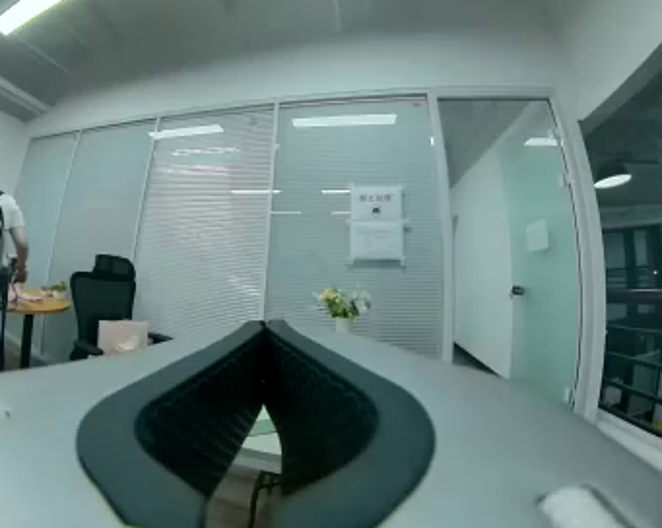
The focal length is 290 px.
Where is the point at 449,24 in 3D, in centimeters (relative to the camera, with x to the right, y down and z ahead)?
(101.7, -173.9, 176.0)

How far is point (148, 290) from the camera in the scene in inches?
76.28

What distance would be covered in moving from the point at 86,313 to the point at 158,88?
6.518ft

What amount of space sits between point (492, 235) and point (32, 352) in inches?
175.95

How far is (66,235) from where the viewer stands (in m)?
2.041

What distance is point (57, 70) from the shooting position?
214.6 cm

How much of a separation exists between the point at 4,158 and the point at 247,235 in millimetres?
3300

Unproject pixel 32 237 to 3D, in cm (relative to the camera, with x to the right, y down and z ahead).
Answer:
(-299.6, -5.7, 209.1)

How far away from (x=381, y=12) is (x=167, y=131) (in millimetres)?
2036

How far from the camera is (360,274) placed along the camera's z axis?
1812 millimetres

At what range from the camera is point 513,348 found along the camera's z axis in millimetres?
2552

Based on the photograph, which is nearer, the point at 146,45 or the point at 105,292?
the point at 105,292

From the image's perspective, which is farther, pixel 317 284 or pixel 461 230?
pixel 461 230

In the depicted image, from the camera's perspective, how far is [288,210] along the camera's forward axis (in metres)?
1.860

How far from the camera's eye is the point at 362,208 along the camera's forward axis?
1810mm

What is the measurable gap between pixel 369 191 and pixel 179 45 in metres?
2.263

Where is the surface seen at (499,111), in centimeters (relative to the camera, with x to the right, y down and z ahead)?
(132.5, -104.8, 193.6)

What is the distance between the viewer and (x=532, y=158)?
2034 mm

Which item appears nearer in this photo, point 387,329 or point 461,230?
point 387,329

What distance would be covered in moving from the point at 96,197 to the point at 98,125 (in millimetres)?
768

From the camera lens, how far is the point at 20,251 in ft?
3.689
